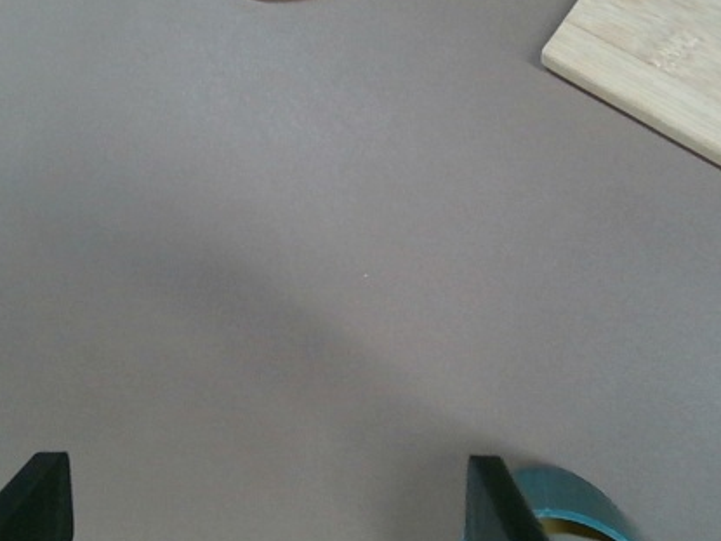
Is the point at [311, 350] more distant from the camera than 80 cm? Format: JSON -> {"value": false}
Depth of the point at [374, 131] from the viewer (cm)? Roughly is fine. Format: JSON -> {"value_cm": 38}
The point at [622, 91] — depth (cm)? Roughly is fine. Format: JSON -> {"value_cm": 33}
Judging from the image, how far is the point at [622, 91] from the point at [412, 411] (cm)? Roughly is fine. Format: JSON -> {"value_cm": 19}
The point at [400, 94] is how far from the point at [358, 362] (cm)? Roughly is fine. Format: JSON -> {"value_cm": 15}
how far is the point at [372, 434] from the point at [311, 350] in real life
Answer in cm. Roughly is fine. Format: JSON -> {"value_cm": 5}
